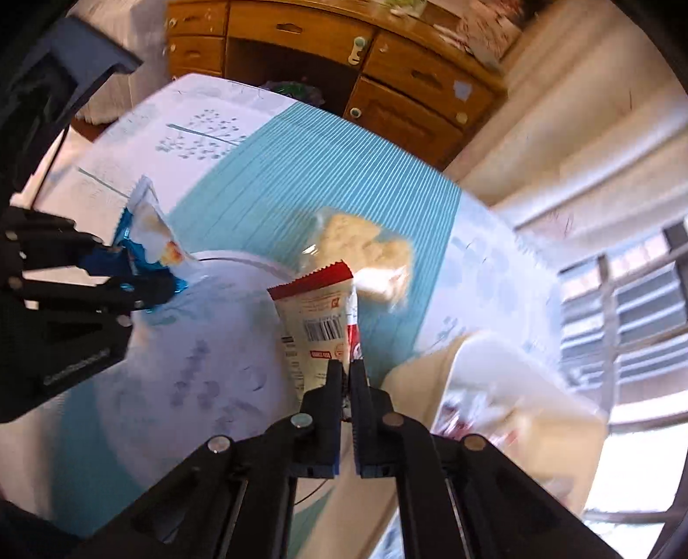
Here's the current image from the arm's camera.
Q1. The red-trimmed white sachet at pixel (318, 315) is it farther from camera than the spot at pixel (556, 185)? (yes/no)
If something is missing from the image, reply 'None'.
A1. No

